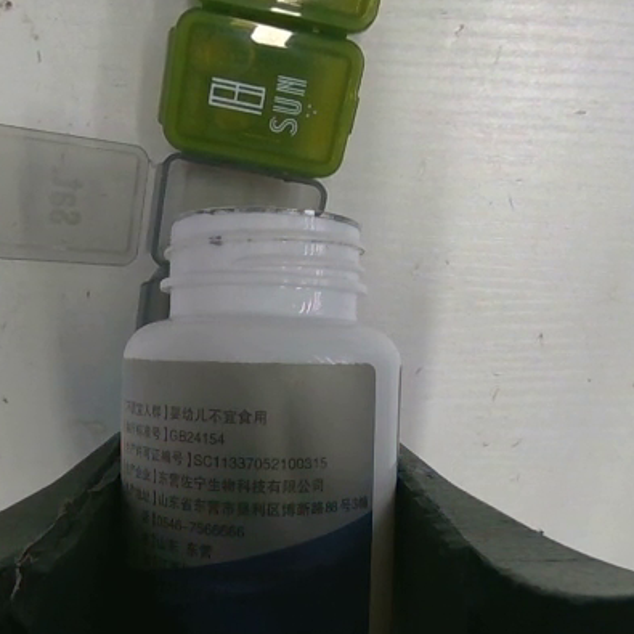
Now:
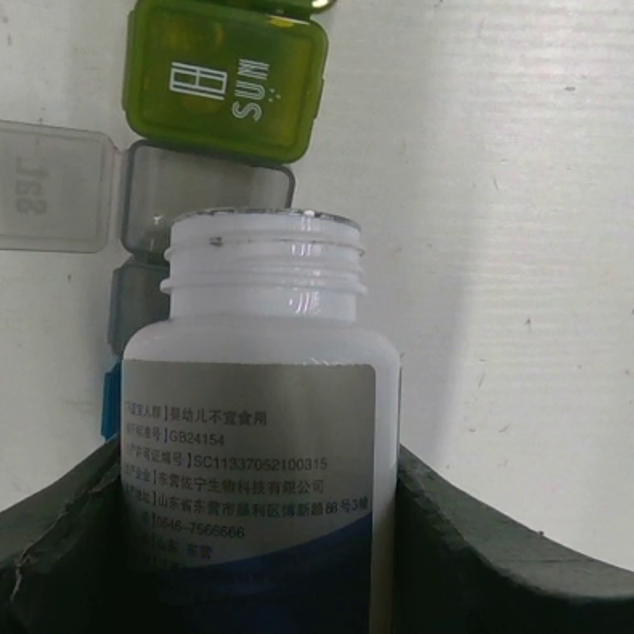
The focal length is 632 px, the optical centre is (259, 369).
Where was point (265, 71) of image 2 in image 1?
[303, 87]
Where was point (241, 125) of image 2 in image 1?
[277, 140]
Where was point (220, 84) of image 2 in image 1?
[259, 99]
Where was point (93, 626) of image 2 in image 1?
on the gripper
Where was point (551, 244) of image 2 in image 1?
[563, 261]
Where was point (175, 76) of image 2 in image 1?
[215, 91]
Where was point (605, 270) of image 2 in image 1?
[614, 286]
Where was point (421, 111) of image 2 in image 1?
[441, 132]
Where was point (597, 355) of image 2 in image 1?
[606, 369]
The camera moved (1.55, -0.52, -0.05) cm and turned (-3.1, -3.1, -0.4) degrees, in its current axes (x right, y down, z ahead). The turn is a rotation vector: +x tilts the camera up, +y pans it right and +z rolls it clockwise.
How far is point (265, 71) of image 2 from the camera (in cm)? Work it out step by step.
In image 1: (303, 87)
Lens distortion: small
Corrected for the turn = (303, 87) rotated by (3.1, 3.1, 0.4) degrees = (341, 44)
Disparity in x = 341 - 265 = 76 px
Pixels from centre = 341 - 259 = 82 px
Depth = (focal length × move right - pixels from centre × move ahead) / disparity = (632 × 1.55 - 82 × (-0.05)) / 76 = (979.6 - (-4.1)) / 76 = 983.7 / 76 = 12.9 cm
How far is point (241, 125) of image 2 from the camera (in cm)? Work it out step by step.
In image 1: (277, 140)
Lens distortion: small
Corrected for the turn = (277, 140) rotated by (3.1, 3.1, 0.4) degrees = (314, 100)
Disparity in x = 314 - 241 = 73 px
Pixels from centre = 314 - 259 = 55 px
Depth = (focal length × move right - pixels from centre × move ahead) / disparity = (632 × 1.55 - 55 × (-0.05)) / 73 = (979.6 - (-2.75)) / 73 = 982.35 / 73 = 13.5 cm
